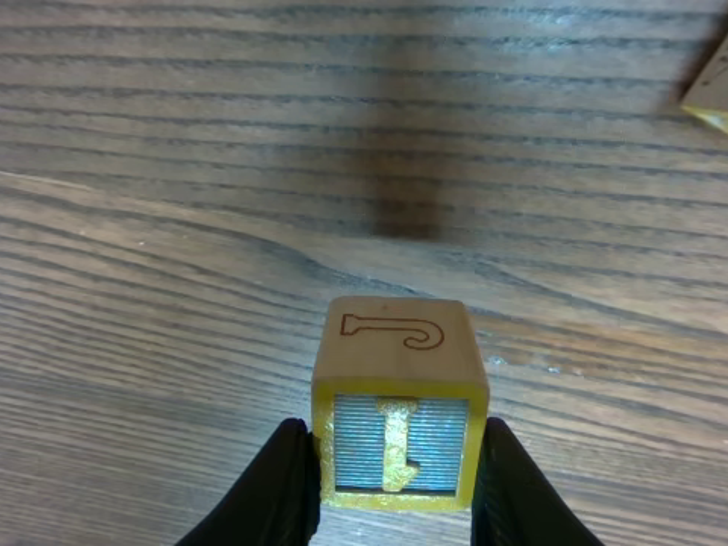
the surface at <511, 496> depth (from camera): 66 millimeters.
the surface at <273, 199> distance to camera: 144 millimeters.
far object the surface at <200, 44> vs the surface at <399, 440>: The surface at <200, 44>.
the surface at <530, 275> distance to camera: 144 millimeters.
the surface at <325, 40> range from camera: 126 millimeters.
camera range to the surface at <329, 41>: 126 millimeters.
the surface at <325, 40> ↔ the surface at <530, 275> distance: 86 millimeters.
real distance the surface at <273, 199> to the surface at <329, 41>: 45 millimeters.
